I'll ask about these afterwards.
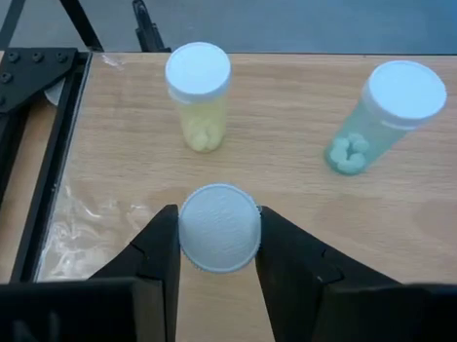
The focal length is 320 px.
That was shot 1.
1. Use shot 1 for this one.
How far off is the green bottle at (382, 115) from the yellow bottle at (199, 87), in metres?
0.069 m
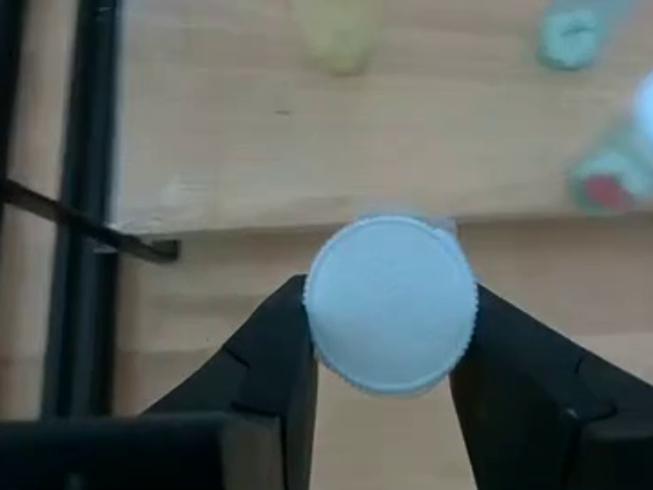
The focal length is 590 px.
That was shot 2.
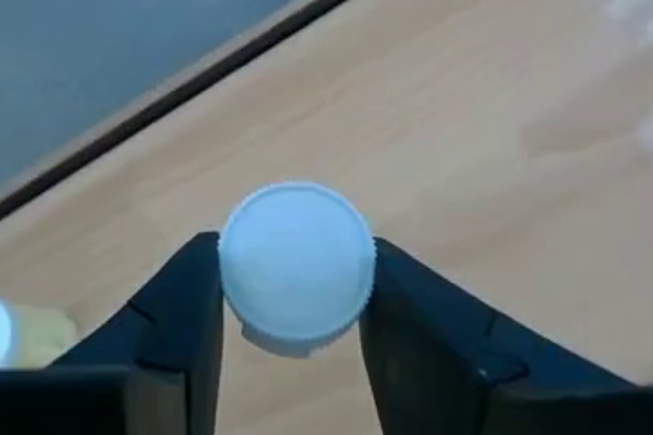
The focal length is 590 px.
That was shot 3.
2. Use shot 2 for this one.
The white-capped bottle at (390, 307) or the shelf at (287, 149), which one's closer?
The white-capped bottle
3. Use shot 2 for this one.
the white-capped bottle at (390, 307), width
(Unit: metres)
0.026 m
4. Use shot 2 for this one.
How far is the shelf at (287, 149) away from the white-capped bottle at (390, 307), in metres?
0.131 m
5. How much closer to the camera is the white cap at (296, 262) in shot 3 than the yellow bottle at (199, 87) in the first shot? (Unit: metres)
0.030 m
